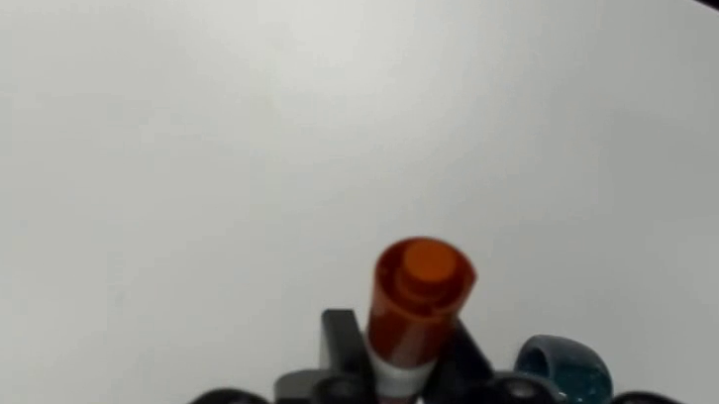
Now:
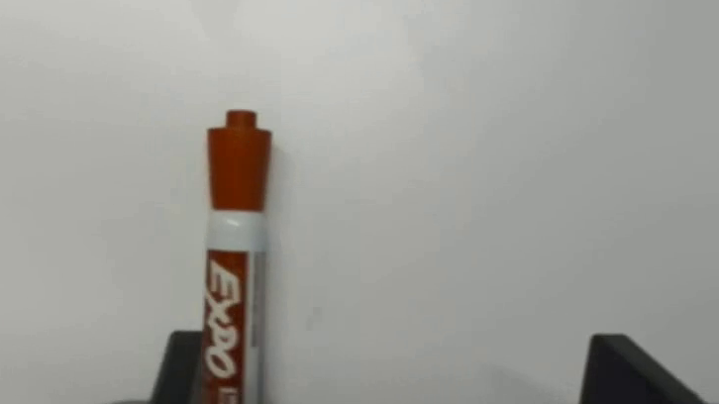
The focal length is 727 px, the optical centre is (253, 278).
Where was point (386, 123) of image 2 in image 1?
[153, 194]
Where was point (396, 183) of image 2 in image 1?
[159, 227]
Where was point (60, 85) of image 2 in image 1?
out of view
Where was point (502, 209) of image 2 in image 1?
[216, 242]
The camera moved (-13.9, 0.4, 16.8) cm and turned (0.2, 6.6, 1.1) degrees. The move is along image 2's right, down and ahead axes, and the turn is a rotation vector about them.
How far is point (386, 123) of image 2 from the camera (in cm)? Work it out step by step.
Same point in image 1: (153, 194)
Lens distortion: small
Without the rotation = (153, 194) rotated by (-0.2, -6.6, -1.1) degrees = (64, 197)
Disparity in x = 64 − 386 = -322 px
Pixels from centre = 64 − 253 = -189 px
Depth = (focal length × move right − pixels from centre × move ahead) ÷ disparity = (727 × (-13.9) − (-189) × 16.8) ÷ (-322) = (-10105.3 − (-3175.2)) ÷ (-322) = -6930.1 ÷ (-322) = 21.5 cm
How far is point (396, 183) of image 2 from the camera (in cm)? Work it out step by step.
Same point in image 1: (159, 227)
Lens distortion: small
Without the rotation = (159, 227) rotated by (-0.2, -6.6, -1.1) degrees = (71, 231)
Disparity in x = 71 − 396 = -325 px
Pixels from centre = 71 − 253 = -182 px
Depth = (focal length × move right − pixels from centre × move ahead) ÷ disparity = (727 × (-13.9) − (-182) × 16.8) ÷ (-325) = (-10105.3 − (-3057.6)) ÷ (-325) = -7047.7 ÷ (-325) = 21.7 cm
